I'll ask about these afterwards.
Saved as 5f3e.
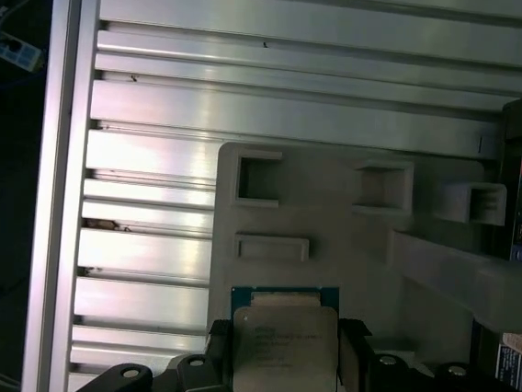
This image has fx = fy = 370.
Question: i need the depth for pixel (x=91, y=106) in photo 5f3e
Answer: 29.2 cm.

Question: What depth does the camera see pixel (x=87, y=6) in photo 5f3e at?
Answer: 28.7 cm.

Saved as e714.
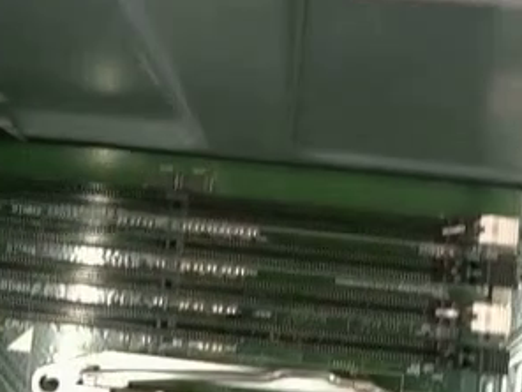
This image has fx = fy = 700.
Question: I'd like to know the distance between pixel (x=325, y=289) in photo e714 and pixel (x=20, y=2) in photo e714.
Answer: 10.6 cm.

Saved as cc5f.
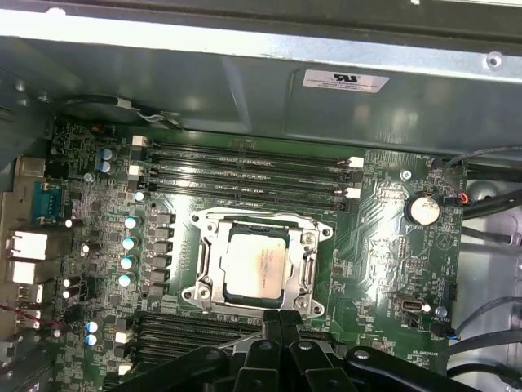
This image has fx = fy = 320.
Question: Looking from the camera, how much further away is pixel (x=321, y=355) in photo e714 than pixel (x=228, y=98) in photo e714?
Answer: 4.0 cm.

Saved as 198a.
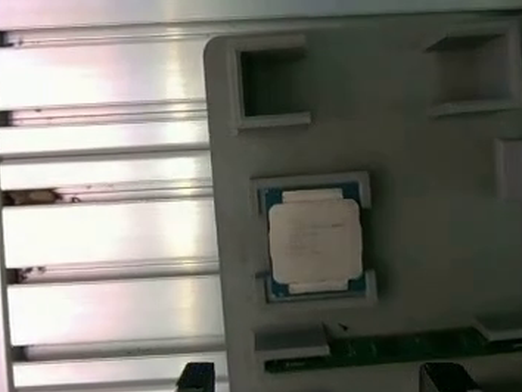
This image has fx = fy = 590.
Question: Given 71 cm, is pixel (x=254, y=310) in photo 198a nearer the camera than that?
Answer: Yes.

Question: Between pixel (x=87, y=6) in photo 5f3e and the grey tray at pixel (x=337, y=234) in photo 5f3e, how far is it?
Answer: 27.1 cm.

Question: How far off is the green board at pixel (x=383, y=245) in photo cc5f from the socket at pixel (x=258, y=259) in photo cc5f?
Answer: 9.1 cm.

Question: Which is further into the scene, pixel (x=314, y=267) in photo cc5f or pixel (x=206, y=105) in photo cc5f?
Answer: Pixel (x=314, y=267) in photo cc5f.

